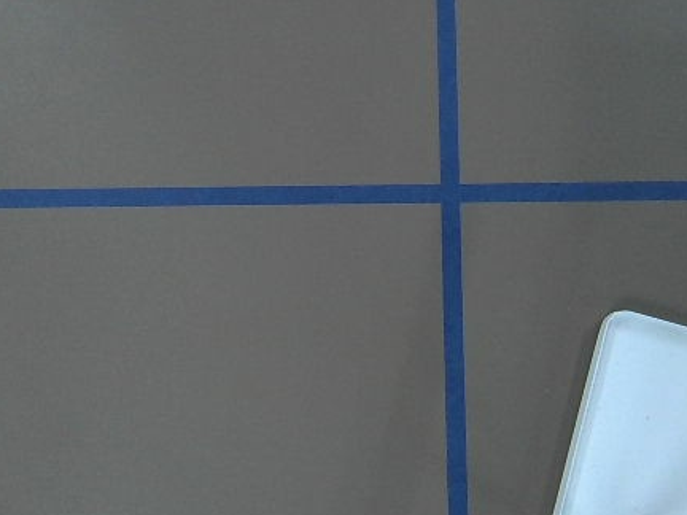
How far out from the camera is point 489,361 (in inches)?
15.13

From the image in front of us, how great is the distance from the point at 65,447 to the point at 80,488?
22mm

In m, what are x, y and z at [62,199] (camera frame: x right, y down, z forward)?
(-0.150, -0.031, 0.391)

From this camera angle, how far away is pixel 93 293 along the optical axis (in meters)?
0.387

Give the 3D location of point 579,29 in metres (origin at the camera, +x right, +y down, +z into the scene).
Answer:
(0.125, -0.122, 0.398)

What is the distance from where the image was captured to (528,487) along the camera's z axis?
0.379m

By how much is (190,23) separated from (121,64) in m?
0.043

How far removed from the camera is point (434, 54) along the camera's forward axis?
0.397 metres

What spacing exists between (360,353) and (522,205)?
4.51 inches

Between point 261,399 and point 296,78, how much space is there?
0.562ft

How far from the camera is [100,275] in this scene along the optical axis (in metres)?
0.388

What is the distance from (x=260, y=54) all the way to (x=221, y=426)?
199 millimetres

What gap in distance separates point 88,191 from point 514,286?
231mm

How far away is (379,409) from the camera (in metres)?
0.382

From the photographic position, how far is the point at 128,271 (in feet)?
1.272

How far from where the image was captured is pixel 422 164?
0.392 meters

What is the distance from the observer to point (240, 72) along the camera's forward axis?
15.59 inches

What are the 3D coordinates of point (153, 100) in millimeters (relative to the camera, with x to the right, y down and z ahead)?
(-103, -85, 395)
